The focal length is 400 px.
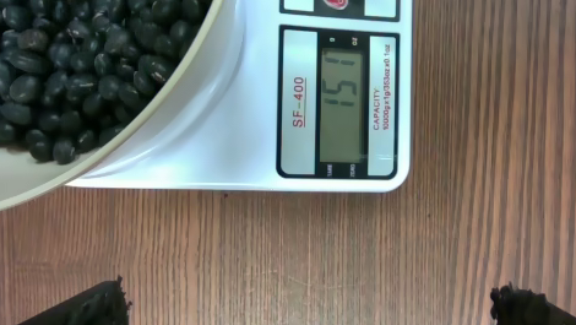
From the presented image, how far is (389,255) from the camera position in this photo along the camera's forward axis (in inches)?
7.73

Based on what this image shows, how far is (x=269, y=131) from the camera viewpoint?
177 millimetres

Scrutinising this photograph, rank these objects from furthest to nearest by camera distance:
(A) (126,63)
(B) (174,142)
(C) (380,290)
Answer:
(C) (380,290)
(B) (174,142)
(A) (126,63)

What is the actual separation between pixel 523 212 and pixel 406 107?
84 millimetres

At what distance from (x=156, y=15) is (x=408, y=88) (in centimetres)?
11.0

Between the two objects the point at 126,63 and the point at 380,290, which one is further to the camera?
the point at 380,290

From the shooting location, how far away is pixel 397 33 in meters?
0.181

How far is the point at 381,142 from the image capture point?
0.590 ft

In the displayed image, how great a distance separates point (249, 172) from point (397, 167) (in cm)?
6.7

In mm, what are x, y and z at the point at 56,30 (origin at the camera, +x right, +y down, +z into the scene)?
(-83, -48, 151)

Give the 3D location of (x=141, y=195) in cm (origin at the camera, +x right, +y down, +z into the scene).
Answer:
(-7.2, 1.6, 20.4)

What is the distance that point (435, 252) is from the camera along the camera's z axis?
195 millimetres

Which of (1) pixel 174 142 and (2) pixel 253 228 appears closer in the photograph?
(1) pixel 174 142

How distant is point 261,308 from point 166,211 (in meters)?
0.068

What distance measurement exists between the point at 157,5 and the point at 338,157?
93 millimetres

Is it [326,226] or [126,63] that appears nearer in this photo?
[126,63]

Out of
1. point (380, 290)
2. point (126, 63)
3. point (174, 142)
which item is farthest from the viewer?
point (380, 290)

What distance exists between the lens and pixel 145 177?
0.178 meters

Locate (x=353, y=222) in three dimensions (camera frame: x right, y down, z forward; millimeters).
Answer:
(33, 30, 197)

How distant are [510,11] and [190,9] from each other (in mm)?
158

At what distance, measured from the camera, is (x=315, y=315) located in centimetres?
19.8

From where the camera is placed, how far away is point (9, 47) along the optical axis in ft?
0.493

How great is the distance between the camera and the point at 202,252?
0.661 feet
